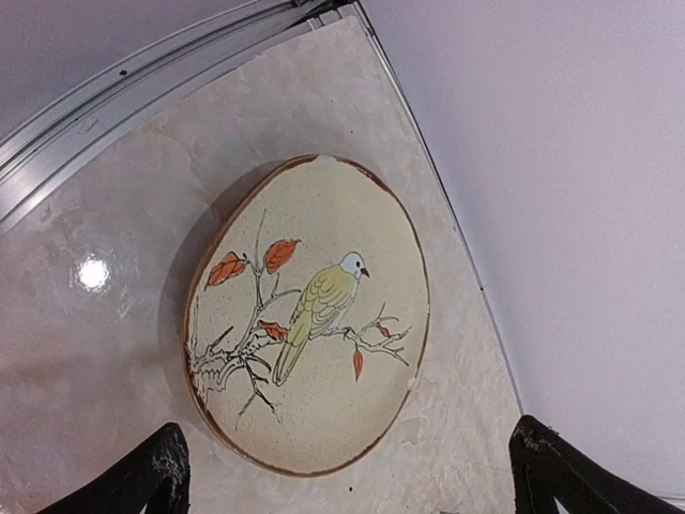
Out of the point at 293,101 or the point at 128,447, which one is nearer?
the point at 128,447

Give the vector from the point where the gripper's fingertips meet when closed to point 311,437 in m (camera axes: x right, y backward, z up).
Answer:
(-0.022, -0.129, -0.064)

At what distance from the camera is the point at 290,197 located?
215 millimetres

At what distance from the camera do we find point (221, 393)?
0.177m

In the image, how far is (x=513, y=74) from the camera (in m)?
0.281

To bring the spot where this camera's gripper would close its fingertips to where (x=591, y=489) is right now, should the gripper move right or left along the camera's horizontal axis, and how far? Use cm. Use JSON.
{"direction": "right", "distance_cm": 4.8}

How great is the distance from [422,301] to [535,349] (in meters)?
0.330

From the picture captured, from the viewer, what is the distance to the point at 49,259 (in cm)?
13.4

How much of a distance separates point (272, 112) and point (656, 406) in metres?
0.674

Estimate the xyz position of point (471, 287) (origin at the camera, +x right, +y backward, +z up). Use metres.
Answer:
(0.146, -0.416, -0.034)

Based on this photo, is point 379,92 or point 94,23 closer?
point 94,23

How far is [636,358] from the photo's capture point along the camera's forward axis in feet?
1.308

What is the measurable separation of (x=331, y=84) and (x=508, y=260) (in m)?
0.301

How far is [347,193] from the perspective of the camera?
0.243m

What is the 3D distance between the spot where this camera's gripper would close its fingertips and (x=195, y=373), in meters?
0.097

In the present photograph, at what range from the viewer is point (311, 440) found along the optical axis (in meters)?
0.222

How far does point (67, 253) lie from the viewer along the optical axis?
0.460 ft

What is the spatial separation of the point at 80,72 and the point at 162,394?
0.559 feet

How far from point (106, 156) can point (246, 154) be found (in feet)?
0.270

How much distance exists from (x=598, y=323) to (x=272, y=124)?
447 mm

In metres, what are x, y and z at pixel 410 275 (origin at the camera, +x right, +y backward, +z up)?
(0.052, -0.290, -0.014)

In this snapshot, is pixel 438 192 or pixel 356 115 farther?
pixel 438 192

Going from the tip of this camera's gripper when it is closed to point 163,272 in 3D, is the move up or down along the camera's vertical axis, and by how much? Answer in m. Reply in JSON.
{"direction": "up", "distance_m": 0.043}

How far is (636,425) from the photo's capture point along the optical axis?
487mm

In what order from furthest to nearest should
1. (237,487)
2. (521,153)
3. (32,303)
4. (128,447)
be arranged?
(521,153)
(237,487)
(128,447)
(32,303)

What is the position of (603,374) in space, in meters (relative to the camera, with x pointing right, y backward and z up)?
(0.390, -0.457, -0.175)

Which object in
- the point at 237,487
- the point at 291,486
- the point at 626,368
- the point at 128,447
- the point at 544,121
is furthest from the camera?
the point at 626,368
